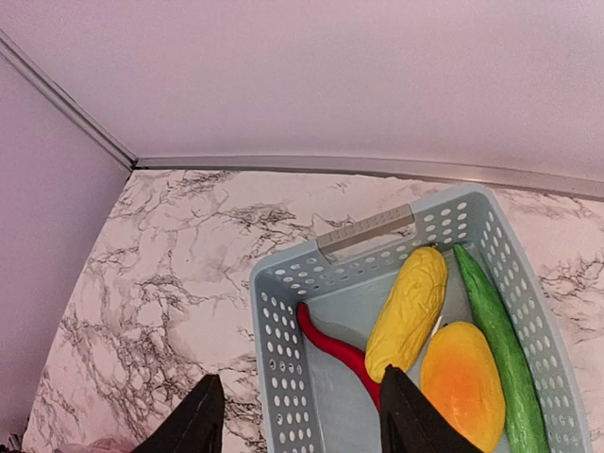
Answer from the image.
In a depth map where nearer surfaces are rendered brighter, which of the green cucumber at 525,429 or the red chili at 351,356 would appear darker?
The red chili
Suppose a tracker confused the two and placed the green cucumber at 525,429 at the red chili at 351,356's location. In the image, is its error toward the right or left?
Left
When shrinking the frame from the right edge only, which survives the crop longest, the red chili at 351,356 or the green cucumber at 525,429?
The red chili
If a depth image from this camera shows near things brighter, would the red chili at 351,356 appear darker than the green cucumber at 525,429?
Yes
